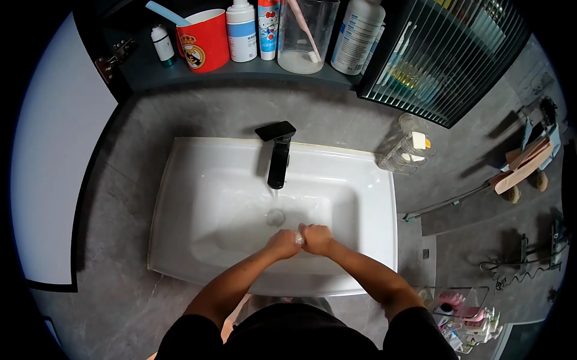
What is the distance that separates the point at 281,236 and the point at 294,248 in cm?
5.2

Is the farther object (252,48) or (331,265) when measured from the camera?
(331,265)

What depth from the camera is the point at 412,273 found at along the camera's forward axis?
1354mm

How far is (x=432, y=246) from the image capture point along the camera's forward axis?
4.655ft

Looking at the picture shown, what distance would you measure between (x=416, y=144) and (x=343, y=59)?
0.343 meters

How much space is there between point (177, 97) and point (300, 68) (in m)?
0.350

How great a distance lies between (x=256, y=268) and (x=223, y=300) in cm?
11.5

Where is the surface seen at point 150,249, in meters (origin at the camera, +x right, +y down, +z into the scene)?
(-0.479, 0.207, 0.451)

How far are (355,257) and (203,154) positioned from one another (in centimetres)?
55.7

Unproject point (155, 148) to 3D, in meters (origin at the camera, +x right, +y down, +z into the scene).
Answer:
(-0.433, -0.118, 0.447)

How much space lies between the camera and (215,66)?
0.795 feet

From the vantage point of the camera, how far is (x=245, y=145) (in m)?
0.588

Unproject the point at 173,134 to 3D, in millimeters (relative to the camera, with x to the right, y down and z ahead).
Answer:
(-416, -180, 515)

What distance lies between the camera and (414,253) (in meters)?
1.407

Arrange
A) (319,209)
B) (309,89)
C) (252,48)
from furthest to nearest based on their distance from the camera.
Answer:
(319,209), (309,89), (252,48)

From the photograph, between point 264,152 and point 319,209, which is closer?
point 264,152

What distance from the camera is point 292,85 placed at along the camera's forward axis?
373 mm

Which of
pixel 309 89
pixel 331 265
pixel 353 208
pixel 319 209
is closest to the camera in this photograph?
pixel 309 89

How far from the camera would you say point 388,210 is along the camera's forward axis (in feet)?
1.860

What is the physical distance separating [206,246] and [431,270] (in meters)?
2.015

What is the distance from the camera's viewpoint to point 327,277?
19.29 inches

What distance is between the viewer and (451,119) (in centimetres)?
26.0
